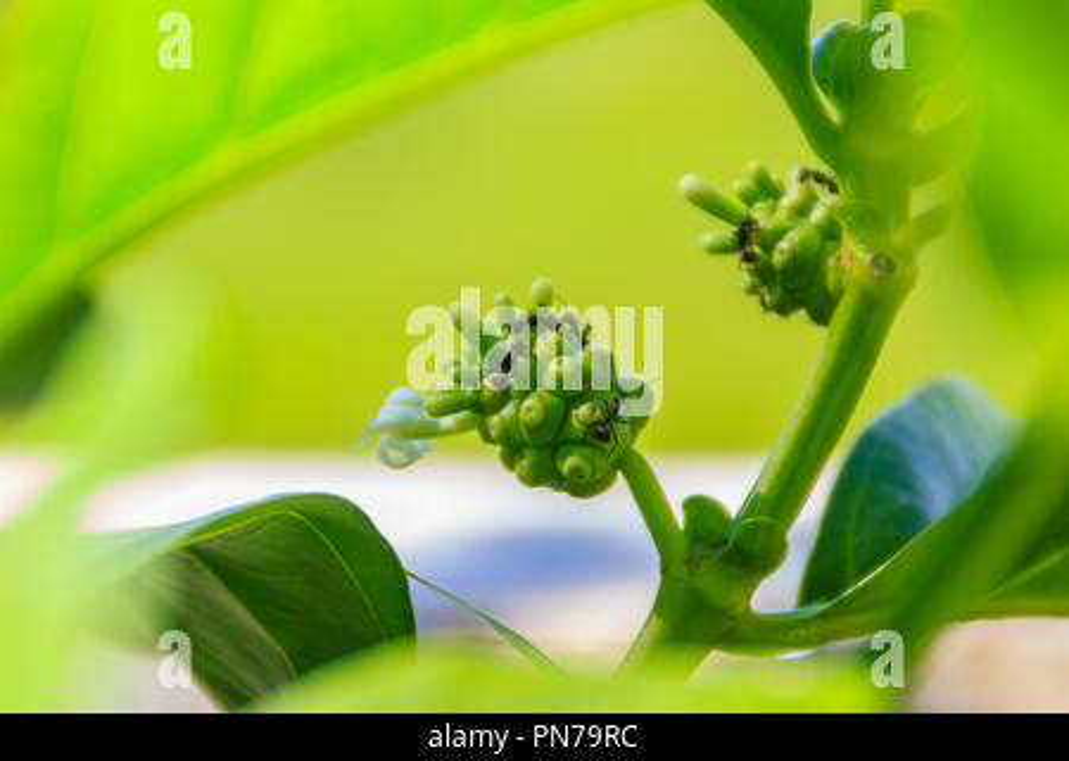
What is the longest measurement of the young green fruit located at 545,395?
~2.4 cm
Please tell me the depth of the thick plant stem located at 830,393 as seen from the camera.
~18.6 cm
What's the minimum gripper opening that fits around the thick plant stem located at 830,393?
~0.5 cm
